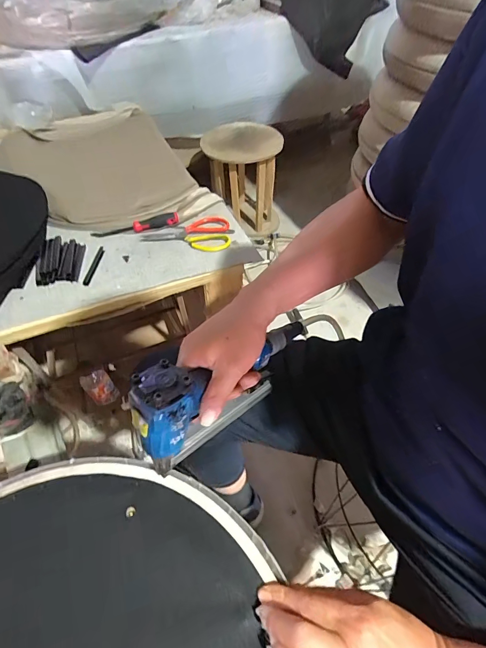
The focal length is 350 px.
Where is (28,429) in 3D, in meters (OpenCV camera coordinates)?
(-0.378, 0.185, 0.611)

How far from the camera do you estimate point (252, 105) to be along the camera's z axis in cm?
139.0

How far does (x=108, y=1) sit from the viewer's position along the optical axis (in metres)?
1.004

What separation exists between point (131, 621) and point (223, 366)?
0.260m

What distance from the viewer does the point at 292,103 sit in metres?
1.470

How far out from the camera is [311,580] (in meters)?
0.796

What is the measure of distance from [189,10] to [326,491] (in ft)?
4.976

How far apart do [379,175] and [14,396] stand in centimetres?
63.0

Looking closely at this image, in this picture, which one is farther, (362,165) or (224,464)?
(362,165)

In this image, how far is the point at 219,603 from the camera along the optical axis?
0.339m

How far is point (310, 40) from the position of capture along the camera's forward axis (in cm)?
120.2

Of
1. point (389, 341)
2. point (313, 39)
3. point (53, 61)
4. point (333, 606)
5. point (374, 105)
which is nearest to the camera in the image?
point (333, 606)

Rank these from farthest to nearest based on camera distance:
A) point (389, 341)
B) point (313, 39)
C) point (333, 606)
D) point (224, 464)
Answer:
point (313, 39)
point (224, 464)
point (389, 341)
point (333, 606)

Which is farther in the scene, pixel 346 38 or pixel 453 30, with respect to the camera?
pixel 346 38

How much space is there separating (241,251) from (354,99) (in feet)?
4.771

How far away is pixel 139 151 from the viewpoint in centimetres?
132.1

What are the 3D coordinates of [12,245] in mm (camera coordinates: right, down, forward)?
(-824, -282, 1240)

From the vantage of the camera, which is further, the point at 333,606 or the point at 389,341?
the point at 389,341

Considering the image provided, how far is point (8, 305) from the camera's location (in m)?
0.669

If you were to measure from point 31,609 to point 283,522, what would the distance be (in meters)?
0.654

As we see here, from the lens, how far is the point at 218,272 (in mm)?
716

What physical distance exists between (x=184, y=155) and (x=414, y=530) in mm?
1543

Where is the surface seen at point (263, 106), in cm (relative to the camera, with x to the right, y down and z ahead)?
(8.1, -87.7, 140.2)
